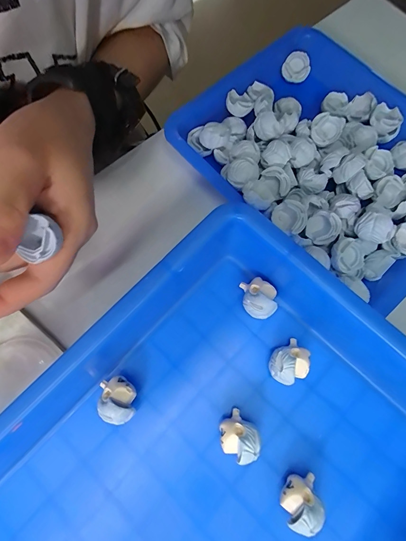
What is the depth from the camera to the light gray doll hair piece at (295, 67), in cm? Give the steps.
Opposite edges: (296, 50), (296, 83)
Actual size across the view: about 2.9 cm
Size in the image = 83 - 50 = 33 px
Focal length: about 300 px
Depth = focal length * actual size / size in the image = 300 * 2.9 / 33 = 26.4 cm
